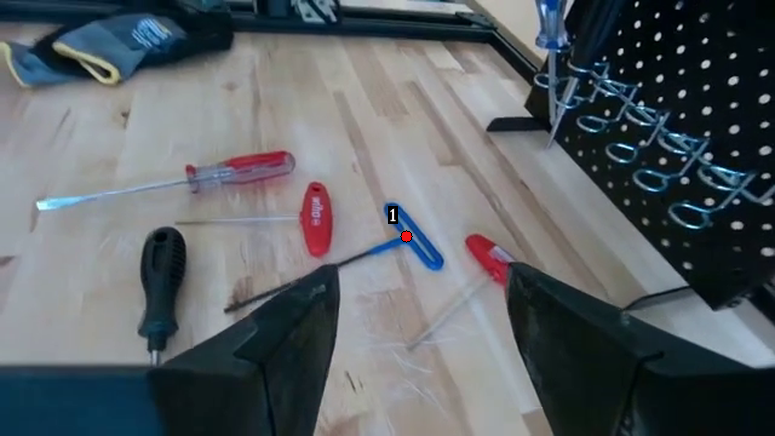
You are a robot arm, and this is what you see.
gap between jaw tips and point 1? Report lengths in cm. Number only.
23.2
